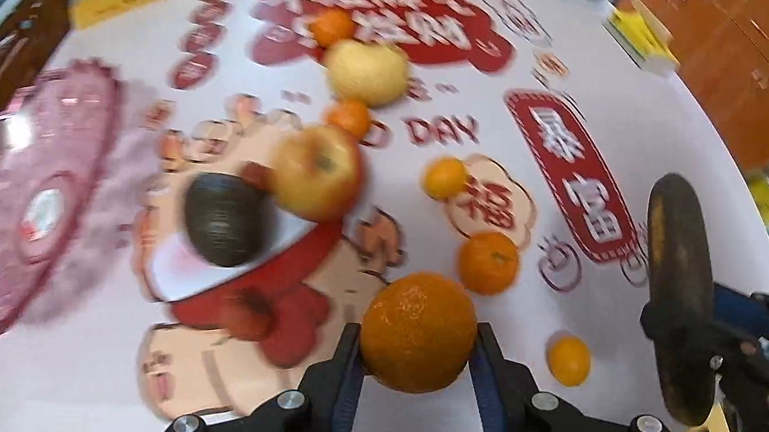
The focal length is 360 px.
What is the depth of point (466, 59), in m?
0.364
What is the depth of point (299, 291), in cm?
22.5
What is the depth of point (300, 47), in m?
0.325
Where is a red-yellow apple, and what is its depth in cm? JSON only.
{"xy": [315, 175], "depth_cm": 20.8}
